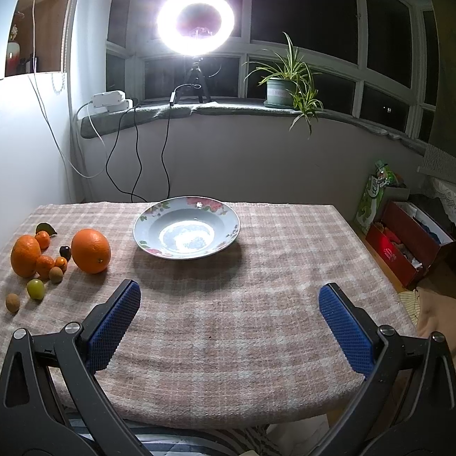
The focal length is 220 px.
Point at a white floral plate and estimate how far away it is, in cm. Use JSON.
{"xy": [184, 227], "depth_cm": 38.8}
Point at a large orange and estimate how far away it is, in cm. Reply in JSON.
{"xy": [91, 252], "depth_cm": 25.8}
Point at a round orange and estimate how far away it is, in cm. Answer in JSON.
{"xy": [44, 263], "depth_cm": 25.2}
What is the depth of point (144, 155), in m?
0.660
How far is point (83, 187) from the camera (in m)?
0.718
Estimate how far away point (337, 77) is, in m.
1.156
